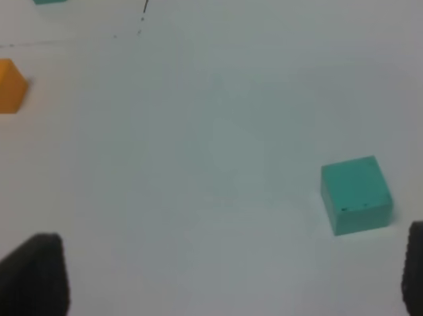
The real-world width of the teal-green cube at (x=357, y=194) is close to 5 cm.
The distance between the lens and the teal-green cube at (x=357, y=194) is 35 cm.
